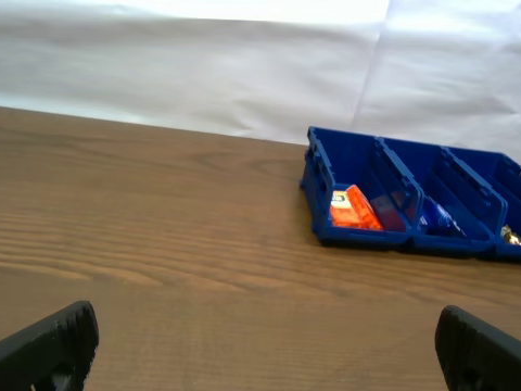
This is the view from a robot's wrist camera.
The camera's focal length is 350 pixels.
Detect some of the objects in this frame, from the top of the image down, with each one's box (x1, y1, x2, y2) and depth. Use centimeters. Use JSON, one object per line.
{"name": "orange snack packet", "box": [330, 185, 383, 230], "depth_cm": 43.0}
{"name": "blue snack packet", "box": [420, 197, 466, 238], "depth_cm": 41.6}

